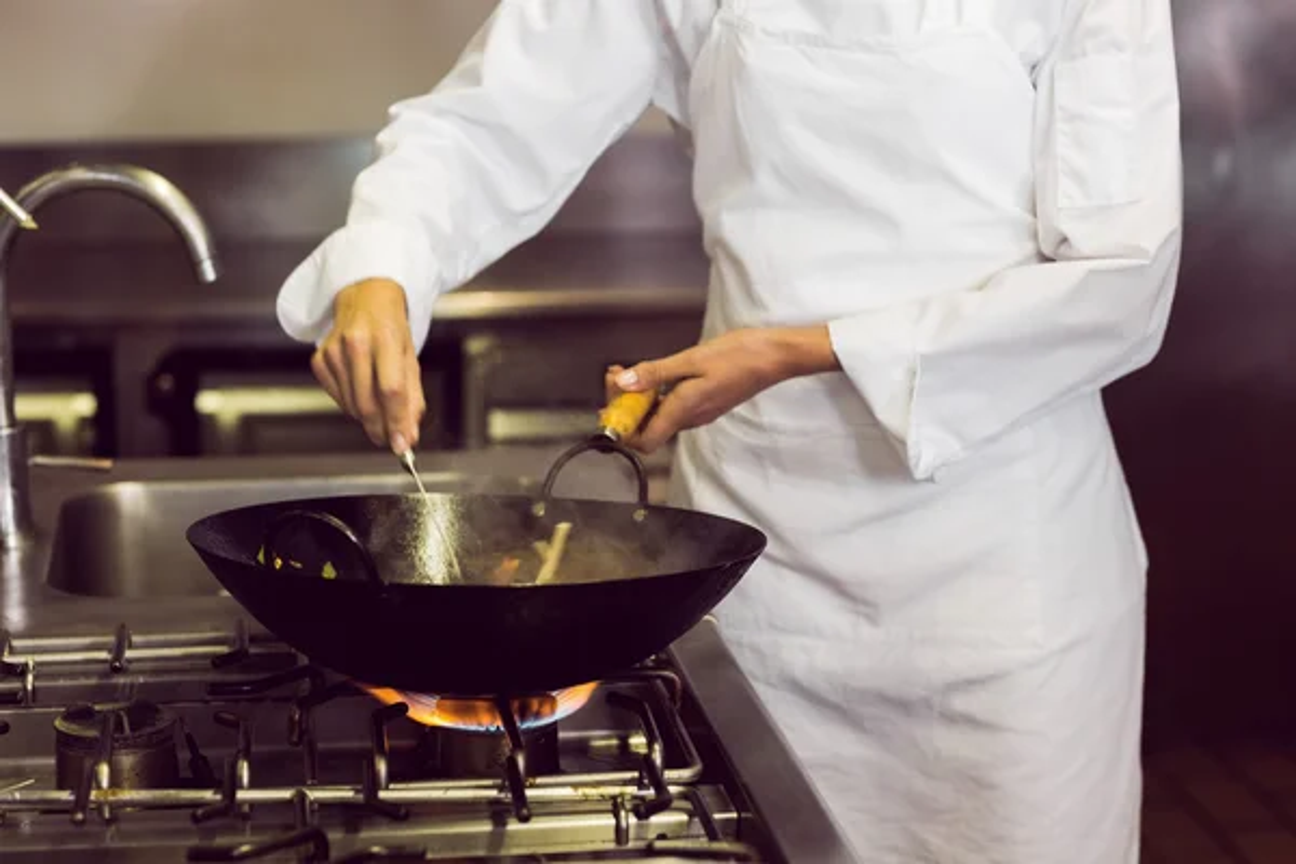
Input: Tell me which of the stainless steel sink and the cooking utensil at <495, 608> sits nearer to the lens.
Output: The cooking utensil
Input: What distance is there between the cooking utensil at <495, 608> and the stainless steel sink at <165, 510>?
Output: ~2.8 ft
